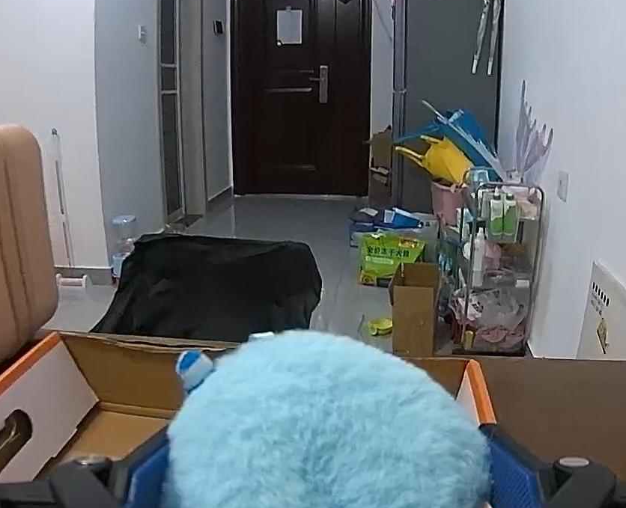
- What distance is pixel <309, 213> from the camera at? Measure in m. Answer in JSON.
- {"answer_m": 4.40}
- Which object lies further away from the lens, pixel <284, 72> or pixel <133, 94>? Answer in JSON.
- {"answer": "pixel <284, 72>"}
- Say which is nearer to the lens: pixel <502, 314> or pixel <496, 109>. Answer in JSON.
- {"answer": "pixel <502, 314>"}
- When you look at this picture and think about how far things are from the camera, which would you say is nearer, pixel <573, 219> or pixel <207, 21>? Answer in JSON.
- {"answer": "pixel <573, 219>"}
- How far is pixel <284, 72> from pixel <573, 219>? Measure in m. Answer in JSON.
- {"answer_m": 3.50}
